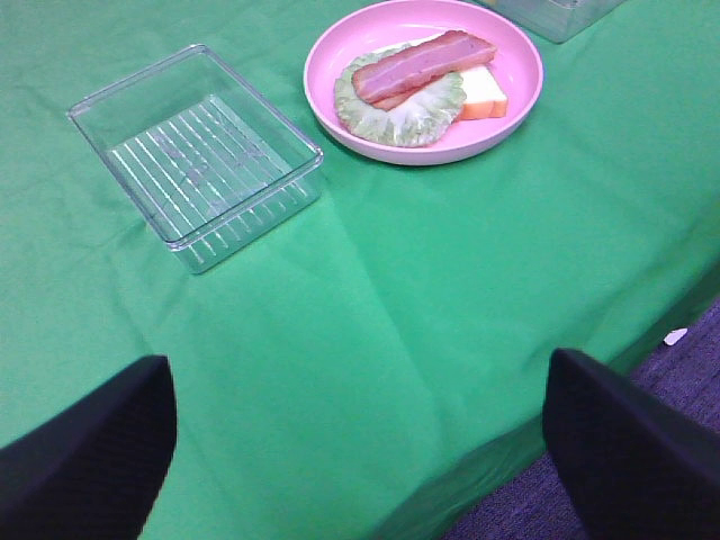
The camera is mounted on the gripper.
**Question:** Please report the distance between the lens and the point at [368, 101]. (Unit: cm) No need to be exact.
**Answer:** ~48 centimeters

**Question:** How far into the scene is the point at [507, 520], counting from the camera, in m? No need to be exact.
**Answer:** ~1.07 meters

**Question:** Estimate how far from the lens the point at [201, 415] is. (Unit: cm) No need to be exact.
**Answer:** ~36 centimeters

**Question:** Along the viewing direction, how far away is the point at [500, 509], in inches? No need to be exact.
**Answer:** ~43 inches

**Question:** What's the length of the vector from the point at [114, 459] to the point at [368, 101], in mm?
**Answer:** ~417 millimeters

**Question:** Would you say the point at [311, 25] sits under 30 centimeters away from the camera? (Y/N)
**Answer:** N

